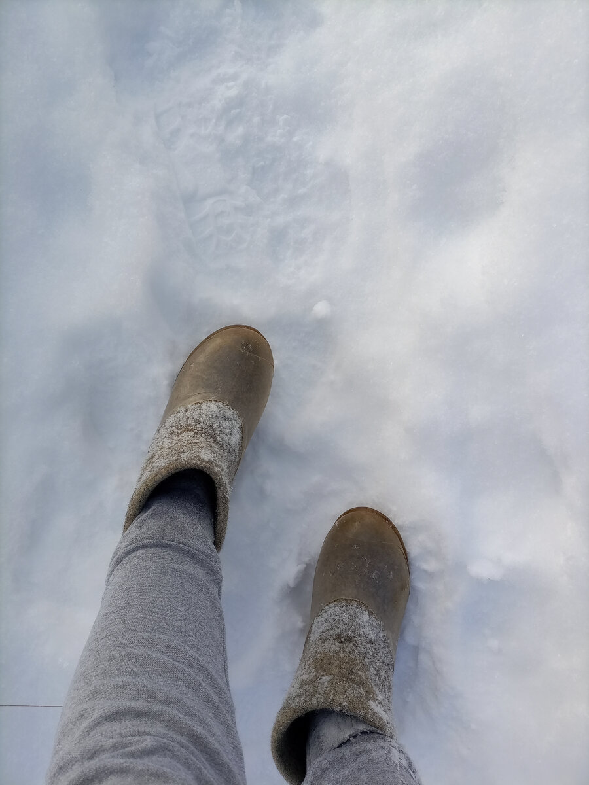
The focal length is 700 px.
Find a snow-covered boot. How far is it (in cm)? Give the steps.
Location: (211, 416)
Edge pixels: (125, 529), (251, 328)
Size in pixels = √((251 − 125)² + (529 − 328)²) = 237 px
Actual size ≈ 25.0 cm
Distance = focal length × actual size ÷ size in pixels = 700 × 25.0 ÷ 237 = 73.8 cm
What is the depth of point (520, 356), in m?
0.689
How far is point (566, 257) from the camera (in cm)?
67.5
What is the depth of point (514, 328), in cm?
68.9
